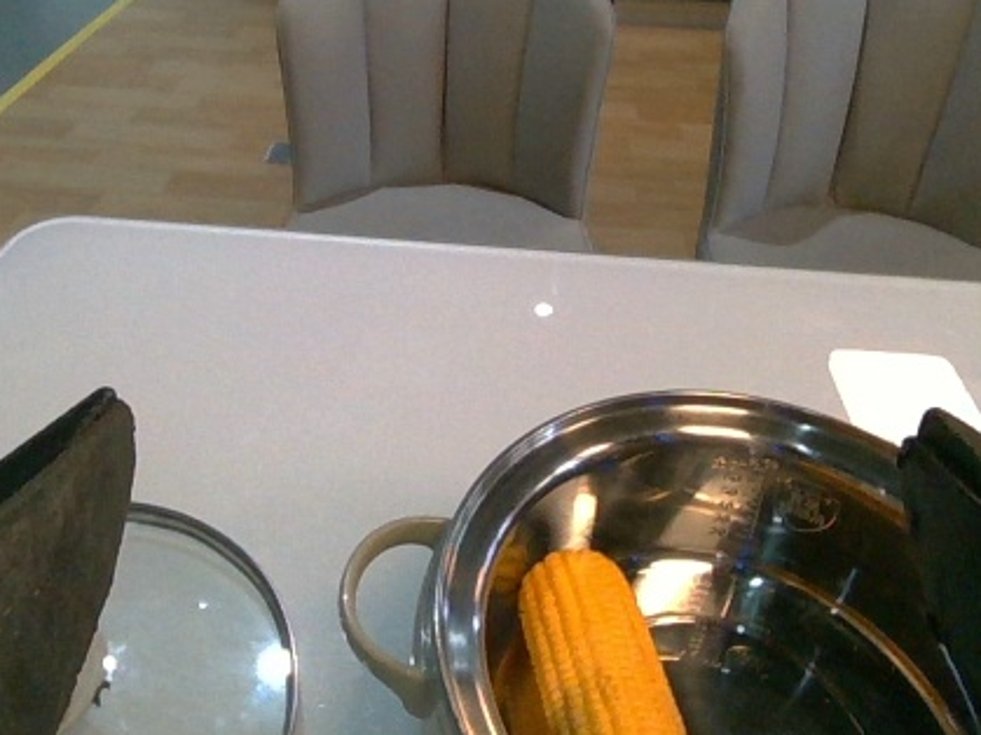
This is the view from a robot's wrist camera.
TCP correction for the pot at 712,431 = 11.7 centimetres right, then 21.2 centimetres down.
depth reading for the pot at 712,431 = 41.2 centimetres.
